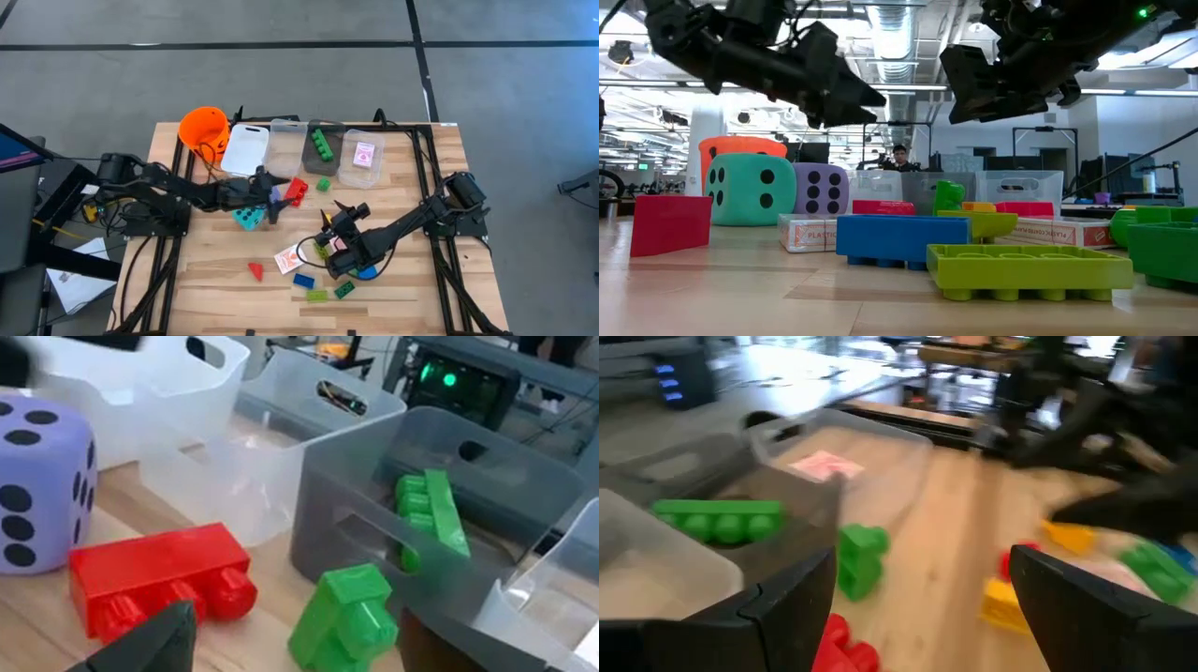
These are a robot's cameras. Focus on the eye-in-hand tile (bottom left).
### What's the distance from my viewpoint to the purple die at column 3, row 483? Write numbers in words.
Twenty-four centimetres.

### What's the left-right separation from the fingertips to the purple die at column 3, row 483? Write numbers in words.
Left fourteen centimetres.

